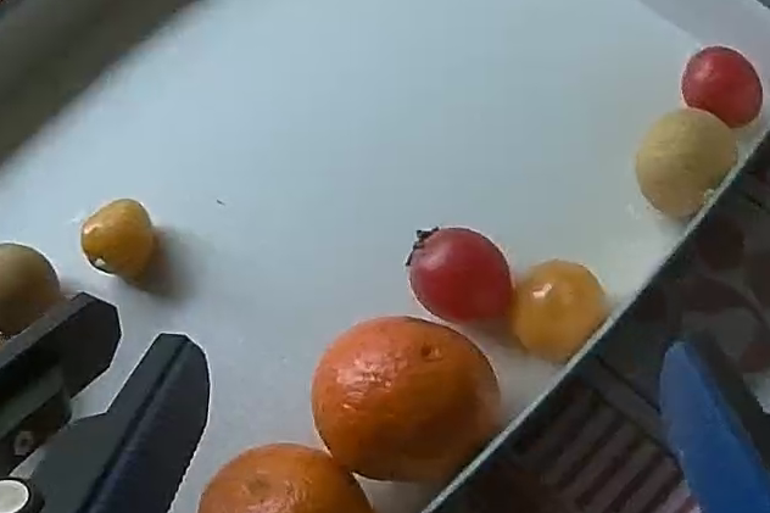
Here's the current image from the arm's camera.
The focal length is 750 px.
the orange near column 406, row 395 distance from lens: 0.140 meters.
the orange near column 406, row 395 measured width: 0.038 meters.
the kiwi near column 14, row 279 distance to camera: 0.176 meters.
